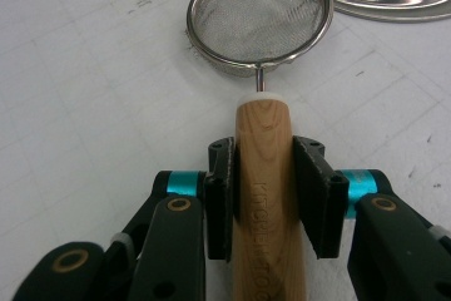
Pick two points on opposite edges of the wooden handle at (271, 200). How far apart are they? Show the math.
Actual size: about 1.7 cm
Endpoints: (239, 200), (296, 200)
Size in pixels = 296 - 239 = 57 px
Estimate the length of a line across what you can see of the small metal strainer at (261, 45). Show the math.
Actual size: about 5.0 cm
Endpoints: (193, 45), (312, 45)
Size in pixels = 312 - 193 = 119 px
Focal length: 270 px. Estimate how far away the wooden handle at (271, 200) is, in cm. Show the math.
Depth = focal length * actual size / size in pixels = 270 * 1.7 / 57 = 8.1 cm
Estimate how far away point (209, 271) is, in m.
0.096
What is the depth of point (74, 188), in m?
0.115
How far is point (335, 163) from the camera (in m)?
0.112
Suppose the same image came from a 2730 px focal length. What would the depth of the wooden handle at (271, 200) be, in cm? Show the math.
Depth = focal length * actual size / size in pixels = 2730 * 1.7 / 57 = 81.4 cm
